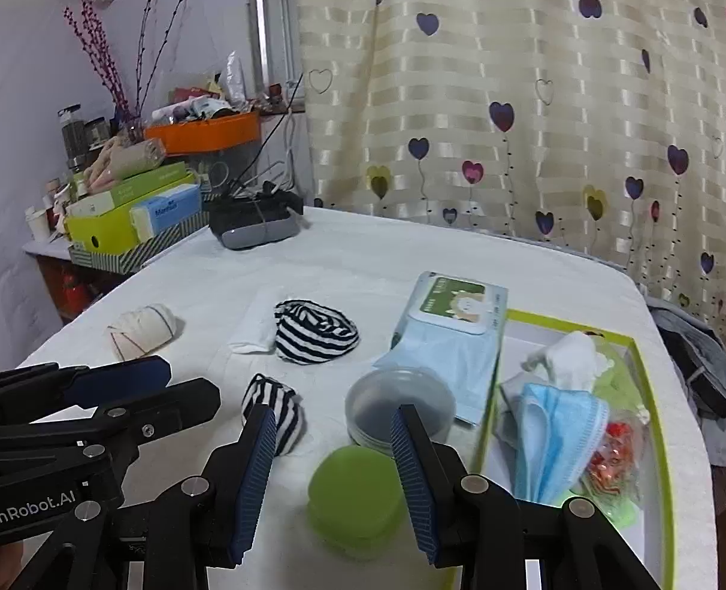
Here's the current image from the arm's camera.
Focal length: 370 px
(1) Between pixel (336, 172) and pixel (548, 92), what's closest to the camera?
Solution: Pixel (548, 92)
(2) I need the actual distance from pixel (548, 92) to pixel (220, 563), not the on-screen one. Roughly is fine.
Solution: Around 76 cm
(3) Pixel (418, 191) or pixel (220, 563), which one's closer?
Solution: Pixel (220, 563)
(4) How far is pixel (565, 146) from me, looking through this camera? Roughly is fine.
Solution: Around 61 cm
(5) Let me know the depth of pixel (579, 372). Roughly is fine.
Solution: Around 25 cm
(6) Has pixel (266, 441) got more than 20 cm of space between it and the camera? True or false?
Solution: False
